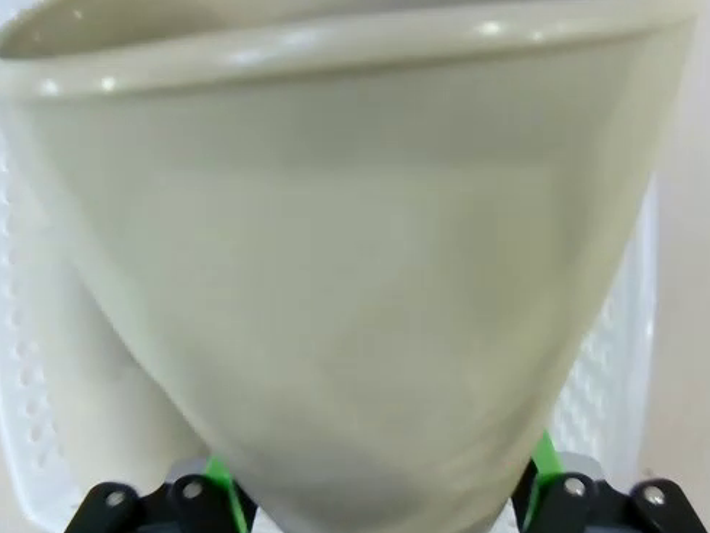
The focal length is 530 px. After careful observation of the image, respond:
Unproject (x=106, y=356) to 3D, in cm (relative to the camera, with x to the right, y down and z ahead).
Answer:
(-12.2, 4.4, 23.8)

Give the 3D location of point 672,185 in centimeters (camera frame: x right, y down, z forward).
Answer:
(11.0, -2.8, 16.0)

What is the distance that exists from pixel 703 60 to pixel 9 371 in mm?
378

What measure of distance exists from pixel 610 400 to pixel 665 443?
0.031 m

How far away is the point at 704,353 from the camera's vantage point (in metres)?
0.161

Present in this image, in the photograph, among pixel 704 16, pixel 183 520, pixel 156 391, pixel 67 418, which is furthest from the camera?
pixel 67 418

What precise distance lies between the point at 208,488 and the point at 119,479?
0.189 metres

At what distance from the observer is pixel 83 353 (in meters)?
0.243

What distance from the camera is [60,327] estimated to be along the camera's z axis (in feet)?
0.809

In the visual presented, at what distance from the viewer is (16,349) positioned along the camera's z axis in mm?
261

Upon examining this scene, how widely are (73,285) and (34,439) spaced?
11.1 centimetres

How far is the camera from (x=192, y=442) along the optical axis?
0.227 meters

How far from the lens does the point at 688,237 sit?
0.525ft

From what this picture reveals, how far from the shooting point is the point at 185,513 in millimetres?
91

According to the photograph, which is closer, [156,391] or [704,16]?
[704,16]

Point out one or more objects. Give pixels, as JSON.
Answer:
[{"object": "matte tan-brown tapered cup", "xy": [336, 257]}]

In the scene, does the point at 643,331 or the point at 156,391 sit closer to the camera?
the point at 643,331

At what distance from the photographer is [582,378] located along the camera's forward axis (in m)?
0.176
